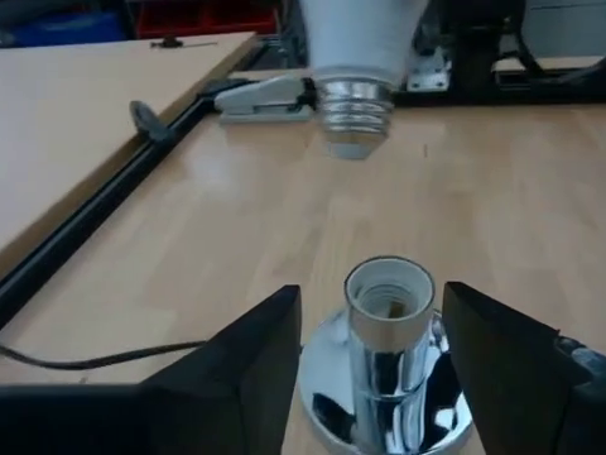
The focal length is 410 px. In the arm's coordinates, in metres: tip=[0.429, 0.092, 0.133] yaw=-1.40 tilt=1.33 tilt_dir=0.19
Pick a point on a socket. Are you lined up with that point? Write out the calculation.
Socket: at (390, 343)
Going straight down, the gripper lands: below the image
Gap right in the image ≈ 0.010 m
Gap up in the image ≈ 0.040 m
Image right, in the arm's axes = (cos(yaw), sin(yaw)) = (cos(-1.40), sin(-1.40)) = (0.170, -0.985)
Image up, in the arm's axes = (-sin(yaw), cos(yaw)) = (0.985, 0.170)
Move = gap right * image right + gap up * image up = 0.010 * (0.170, -0.985) + 0.040 * (0.985, 0.170) = (0.041, -0.003) m
Target = tip + move = (0.429, 0.092) + (0.041, -0.003) = (0.470, 0.089) m
Length of the move = sqrt(0.041^2 + (-0.003)^2) = 0.041 m
Lined up (within 0.02 m)? 0.041 >= 0.02, so no
